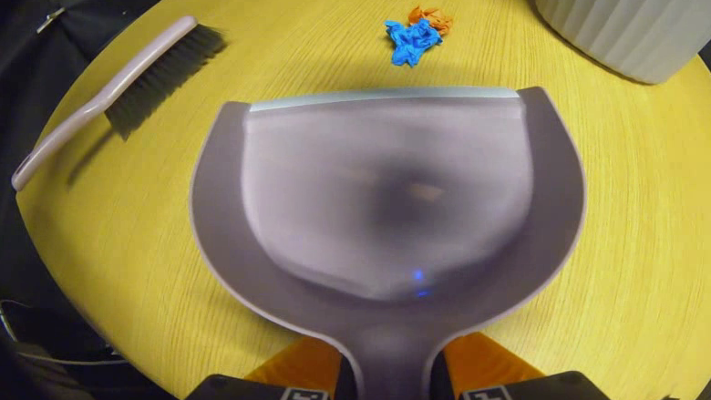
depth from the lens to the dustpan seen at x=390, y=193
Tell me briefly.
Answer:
The depth at the dustpan seen at x=390, y=193 is 6.5 inches.
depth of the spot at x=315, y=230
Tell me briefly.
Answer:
The depth at the spot at x=315, y=230 is 6.5 inches.
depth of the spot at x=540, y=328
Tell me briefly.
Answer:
The depth at the spot at x=540, y=328 is 5.4 inches.
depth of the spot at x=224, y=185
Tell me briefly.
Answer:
The depth at the spot at x=224, y=185 is 6.4 inches.
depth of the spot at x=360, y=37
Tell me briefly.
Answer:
The depth at the spot at x=360, y=37 is 8.7 inches.
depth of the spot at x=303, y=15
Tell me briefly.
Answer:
The depth at the spot at x=303, y=15 is 9.7 inches.
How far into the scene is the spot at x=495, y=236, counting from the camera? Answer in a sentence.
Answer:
Along the camera's viewing axis, the spot at x=495, y=236 is 5.8 inches out.
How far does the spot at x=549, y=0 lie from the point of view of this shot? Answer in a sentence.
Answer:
Seen from the camera, the spot at x=549, y=0 lies at a depth of 6.7 inches.
